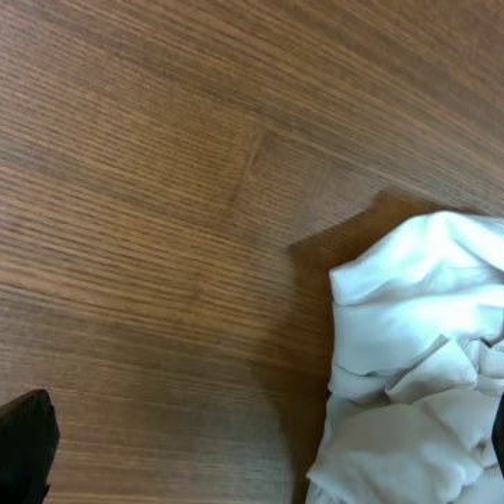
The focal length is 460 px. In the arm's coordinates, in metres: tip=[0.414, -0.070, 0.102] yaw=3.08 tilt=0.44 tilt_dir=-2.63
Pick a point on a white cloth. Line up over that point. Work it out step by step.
White cloth: pixel (472, 319)
Going straight down, the gripper lands at: (181, 276)
Offset right in the image ≈ 0.136 m
Offset up in the image ≈ -0.026 m
Image right, in the arm's axes = (cos(yaw), sin(yaw)) = (cos(3.08), sin(3.08)) = (-0.998, 0.062)
Image up, in the arm's axes = (-sin(yaw), cos(yaw)) = (-0.062, -0.998)
Move = offset right × image right + offset up × image up = 0.136 × (-0.998, 0.062) + (-0.026) × (-0.062, -0.998) = (-0.134, 0.034) m
Target = tip + move = (0.414, -0.070) + (-0.134, 0.034) = (0.280, -0.036) m
Length of the move = √((-0.134)² + 0.034²) = 0.138 m
Lined up before moving (within 0.02 m)? 0.138 ≥ 0.02, so no
